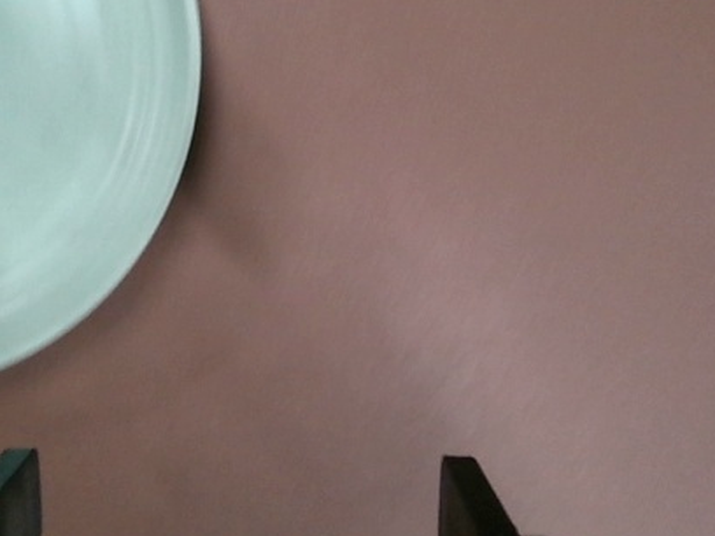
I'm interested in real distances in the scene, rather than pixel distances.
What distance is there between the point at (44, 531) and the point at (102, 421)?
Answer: 1.9 inches
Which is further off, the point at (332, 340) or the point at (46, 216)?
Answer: the point at (332, 340)
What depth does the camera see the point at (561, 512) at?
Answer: 11.3 inches
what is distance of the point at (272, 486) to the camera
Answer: 10.1 inches
